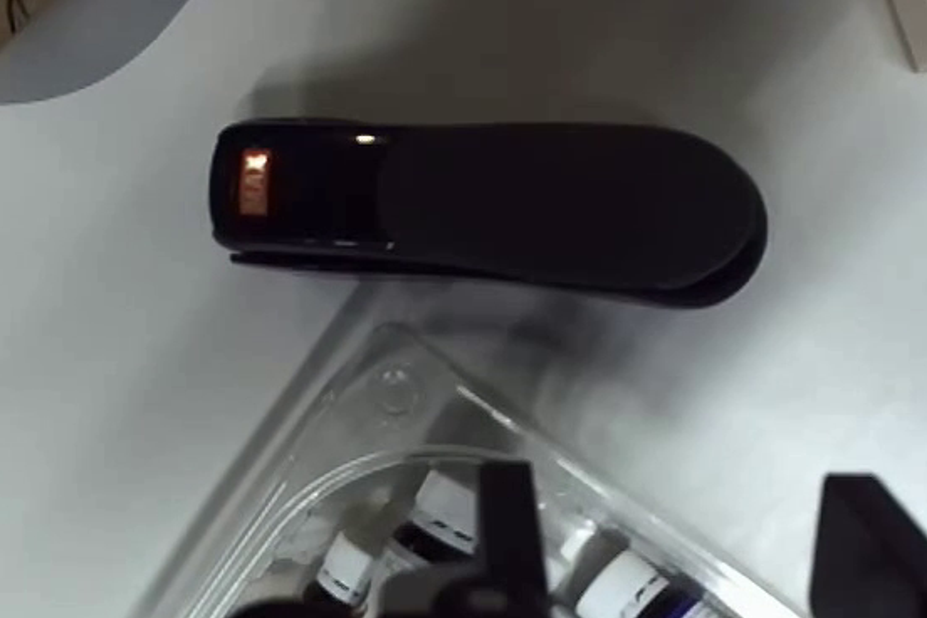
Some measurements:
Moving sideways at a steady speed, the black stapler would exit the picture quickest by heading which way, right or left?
Right
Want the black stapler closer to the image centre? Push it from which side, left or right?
Right
